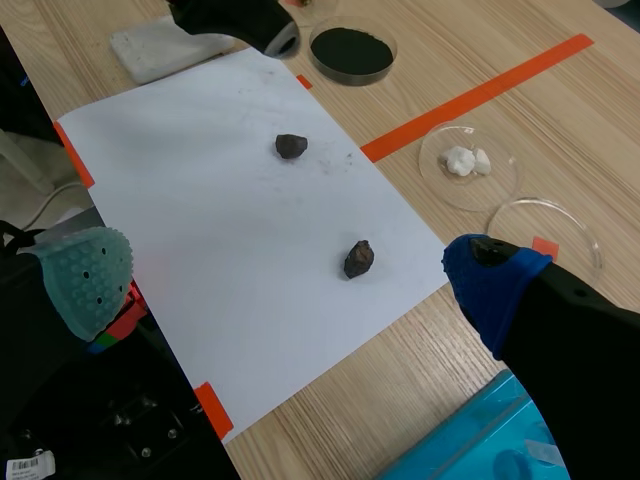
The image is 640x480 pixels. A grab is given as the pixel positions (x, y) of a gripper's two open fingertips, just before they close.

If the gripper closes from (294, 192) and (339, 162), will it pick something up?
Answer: No

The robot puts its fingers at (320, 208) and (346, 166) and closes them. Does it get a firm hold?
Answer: No

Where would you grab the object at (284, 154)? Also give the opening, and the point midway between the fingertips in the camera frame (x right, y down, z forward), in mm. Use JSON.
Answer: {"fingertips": [[276, 170], [302, 132]], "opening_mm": 47, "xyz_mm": [-31, -75, 336]}

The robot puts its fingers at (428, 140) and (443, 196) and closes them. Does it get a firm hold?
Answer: No

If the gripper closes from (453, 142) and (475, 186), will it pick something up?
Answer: Yes

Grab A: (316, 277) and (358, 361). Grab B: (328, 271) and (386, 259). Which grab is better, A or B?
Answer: B

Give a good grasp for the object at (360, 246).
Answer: [[333, 253], [382, 274]]

